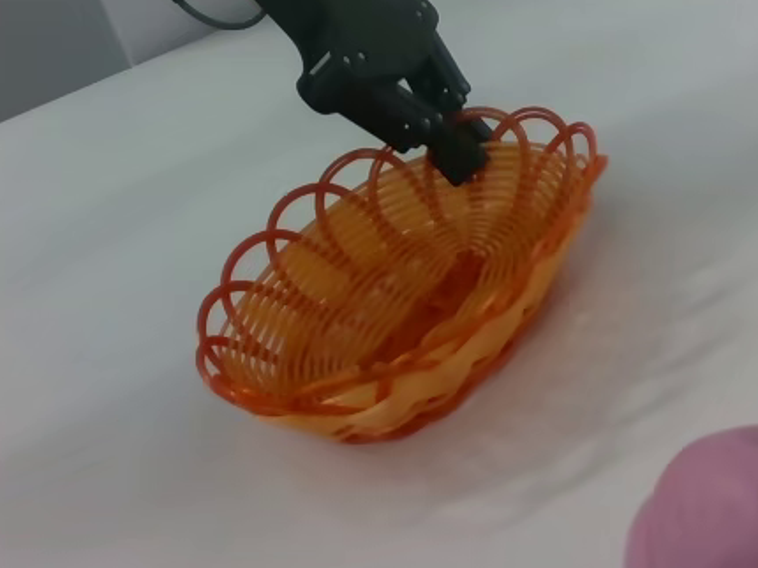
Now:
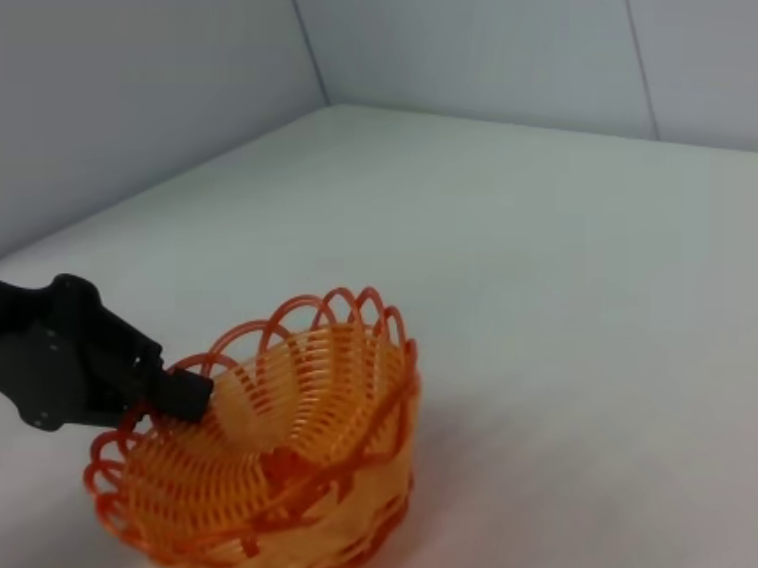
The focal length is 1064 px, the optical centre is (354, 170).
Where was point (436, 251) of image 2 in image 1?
[678, 41]
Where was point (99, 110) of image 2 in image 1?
out of view
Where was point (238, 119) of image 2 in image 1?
out of view
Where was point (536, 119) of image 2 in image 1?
out of view
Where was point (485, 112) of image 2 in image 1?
out of view
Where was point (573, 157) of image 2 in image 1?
out of view
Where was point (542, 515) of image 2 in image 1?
out of view
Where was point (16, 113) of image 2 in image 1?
out of view
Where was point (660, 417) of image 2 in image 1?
out of view
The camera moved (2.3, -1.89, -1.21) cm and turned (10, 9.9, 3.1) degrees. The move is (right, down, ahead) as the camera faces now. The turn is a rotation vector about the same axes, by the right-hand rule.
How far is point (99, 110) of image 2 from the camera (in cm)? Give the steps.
Match in image 1: out of view, so can't triangulate
Estimated depth ≈ 88.3 cm
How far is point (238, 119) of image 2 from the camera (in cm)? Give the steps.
Match in image 1: out of view, so can't triangulate
Estimated depth ≈ 94.7 cm
